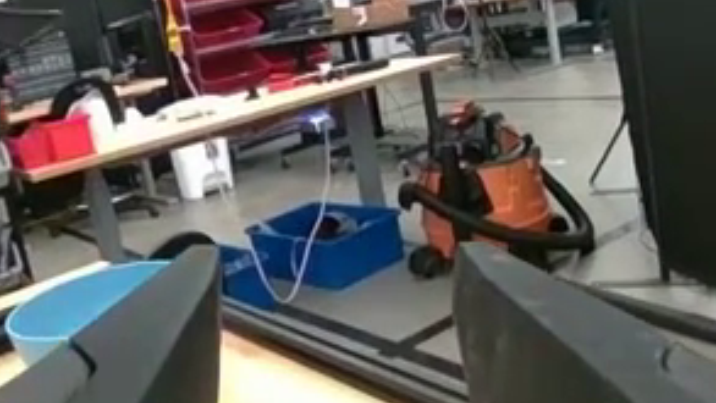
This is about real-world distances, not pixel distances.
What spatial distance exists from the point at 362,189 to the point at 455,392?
2.935 meters

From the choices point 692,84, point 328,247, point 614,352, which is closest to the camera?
point 614,352

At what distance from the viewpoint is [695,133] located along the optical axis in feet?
7.233

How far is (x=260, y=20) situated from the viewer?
149.02 inches

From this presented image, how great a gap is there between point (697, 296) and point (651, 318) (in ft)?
0.548

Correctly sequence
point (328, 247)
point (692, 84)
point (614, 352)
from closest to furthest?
point (614, 352) < point (692, 84) < point (328, 247)

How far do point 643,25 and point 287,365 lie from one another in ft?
6.272

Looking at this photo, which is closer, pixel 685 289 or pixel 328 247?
pixel 685 289

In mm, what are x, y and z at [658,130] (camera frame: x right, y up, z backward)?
(831, 205, -2330)

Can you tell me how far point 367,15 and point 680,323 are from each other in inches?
79.56

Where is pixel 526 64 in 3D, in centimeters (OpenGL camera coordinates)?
(113.8, 95.1, -557.7)

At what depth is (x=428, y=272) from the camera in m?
2.893

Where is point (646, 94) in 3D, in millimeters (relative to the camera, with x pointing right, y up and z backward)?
(798, 307, -2319)

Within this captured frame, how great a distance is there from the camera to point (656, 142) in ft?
7.734

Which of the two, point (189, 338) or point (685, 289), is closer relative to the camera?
point (189, 338)

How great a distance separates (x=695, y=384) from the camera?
0.233ft

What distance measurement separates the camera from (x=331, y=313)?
8.912 ft

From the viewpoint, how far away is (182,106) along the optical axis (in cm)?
272.7

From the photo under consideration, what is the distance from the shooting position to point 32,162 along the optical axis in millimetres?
2205

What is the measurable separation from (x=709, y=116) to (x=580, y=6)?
3577mm

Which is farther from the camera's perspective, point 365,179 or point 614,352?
point 365,179

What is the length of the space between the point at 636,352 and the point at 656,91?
2366 millimetres

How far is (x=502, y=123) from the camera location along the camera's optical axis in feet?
9.431
